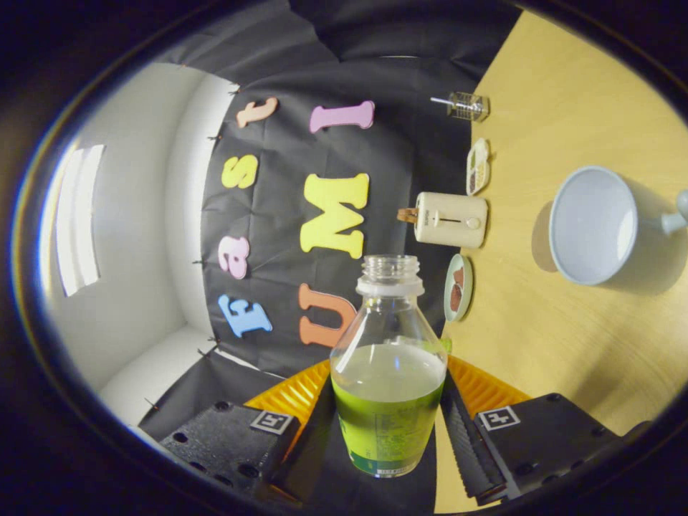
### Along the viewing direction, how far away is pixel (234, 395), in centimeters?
It's roughly 88.7 cm from the lens.

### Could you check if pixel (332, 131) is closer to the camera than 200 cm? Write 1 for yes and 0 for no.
1

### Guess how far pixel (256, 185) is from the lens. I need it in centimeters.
Around 98.9 cm.

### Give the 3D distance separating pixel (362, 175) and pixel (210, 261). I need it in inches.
I get 39.9 in.

